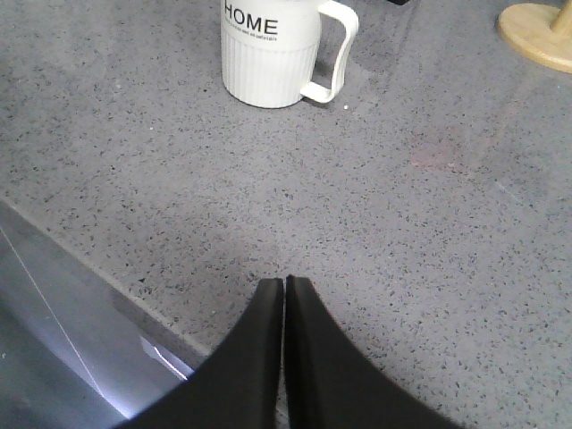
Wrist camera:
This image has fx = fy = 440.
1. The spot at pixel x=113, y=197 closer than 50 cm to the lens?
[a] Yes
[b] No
[a] Yes
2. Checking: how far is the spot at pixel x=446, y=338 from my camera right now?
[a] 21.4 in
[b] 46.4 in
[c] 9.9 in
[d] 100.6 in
[c] 9.9 in
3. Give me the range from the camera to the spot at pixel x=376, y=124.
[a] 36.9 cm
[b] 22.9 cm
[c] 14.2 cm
[a] 36.9 cm
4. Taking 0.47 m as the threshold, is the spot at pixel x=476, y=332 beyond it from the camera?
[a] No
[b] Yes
[a] No
